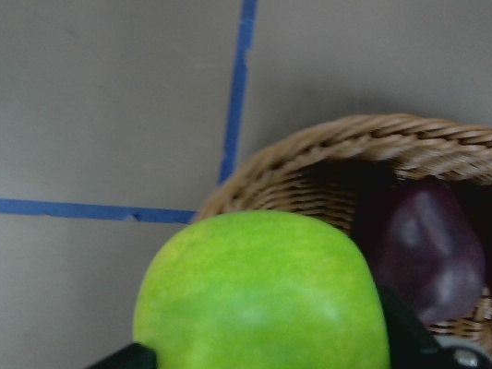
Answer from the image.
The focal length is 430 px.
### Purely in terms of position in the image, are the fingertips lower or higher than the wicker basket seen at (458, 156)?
lower

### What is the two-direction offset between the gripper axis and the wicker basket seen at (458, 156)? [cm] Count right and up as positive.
[13.4, 4.1]

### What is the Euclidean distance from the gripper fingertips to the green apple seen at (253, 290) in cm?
3.0

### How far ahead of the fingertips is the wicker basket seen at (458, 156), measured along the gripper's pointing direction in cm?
10.5

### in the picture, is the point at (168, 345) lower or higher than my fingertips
lower

